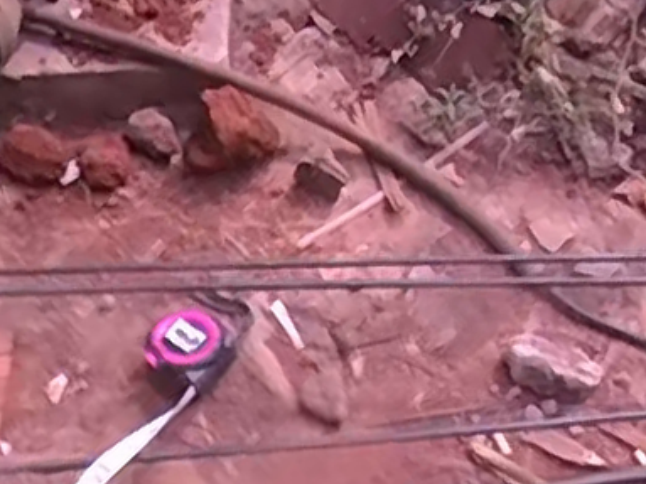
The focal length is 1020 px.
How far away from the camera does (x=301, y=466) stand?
84.0 cm

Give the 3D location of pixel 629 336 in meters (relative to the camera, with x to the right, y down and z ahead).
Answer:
(0.270, 0.083, 0.893)

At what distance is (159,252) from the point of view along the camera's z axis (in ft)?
3.200

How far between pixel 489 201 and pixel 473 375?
0.627 feet

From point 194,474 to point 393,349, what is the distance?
7.98 inches

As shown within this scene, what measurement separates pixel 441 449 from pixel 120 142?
0.437 metres

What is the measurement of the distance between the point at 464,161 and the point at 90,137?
1.236 feet

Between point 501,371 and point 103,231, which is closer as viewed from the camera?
point 501,371

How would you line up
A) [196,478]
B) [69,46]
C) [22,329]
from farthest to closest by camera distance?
1. [69,46]
2. [22,329]
3. [196,478]

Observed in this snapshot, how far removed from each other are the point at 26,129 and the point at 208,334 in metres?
0.313

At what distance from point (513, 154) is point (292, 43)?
0.274 meters

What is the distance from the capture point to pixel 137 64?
1.026m

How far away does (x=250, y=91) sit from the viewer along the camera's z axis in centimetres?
102.0

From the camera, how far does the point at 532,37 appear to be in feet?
3.416

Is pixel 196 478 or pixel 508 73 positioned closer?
pixel 196 478

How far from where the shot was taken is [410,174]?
1005 millimetres

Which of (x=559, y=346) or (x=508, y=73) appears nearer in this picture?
(x=559, y=346)

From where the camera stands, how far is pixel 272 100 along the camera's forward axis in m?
1.025

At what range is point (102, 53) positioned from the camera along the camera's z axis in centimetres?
103.1

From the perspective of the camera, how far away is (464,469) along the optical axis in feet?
2.751

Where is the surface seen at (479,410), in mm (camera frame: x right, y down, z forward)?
(134, 143, 870)

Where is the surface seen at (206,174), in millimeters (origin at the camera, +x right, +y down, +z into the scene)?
(-115, -67, 1009)

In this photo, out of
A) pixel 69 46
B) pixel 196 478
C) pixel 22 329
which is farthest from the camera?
pixel 69 46
